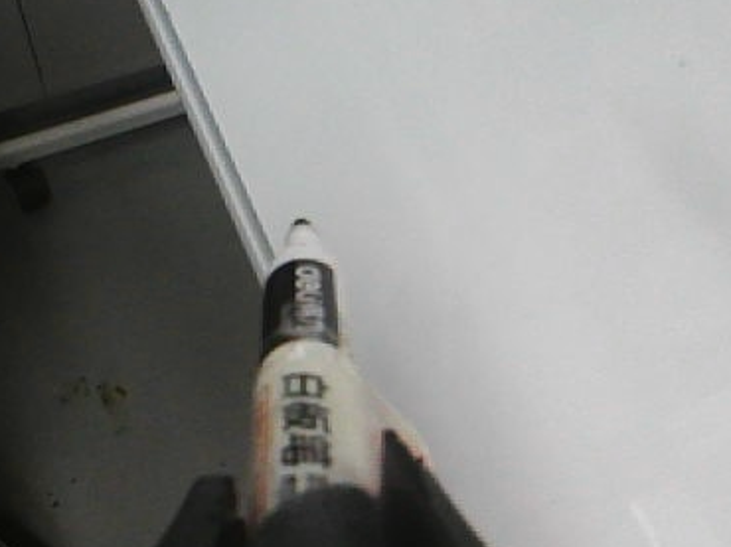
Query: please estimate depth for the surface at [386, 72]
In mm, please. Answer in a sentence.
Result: The surface at [386, 72] sits about 450 millimeters away.
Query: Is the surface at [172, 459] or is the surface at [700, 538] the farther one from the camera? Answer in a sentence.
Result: That would be the surface at [172, 459].
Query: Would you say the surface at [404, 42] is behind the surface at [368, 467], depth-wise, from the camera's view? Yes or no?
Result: yes
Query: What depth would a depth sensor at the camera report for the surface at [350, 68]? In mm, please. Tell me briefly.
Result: Roughly 465 millimeters from the viewpoint.
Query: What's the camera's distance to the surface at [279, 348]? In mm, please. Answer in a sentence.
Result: It's about 136 millimeters away.
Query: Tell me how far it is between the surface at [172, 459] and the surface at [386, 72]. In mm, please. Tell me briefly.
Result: 804 millimeters
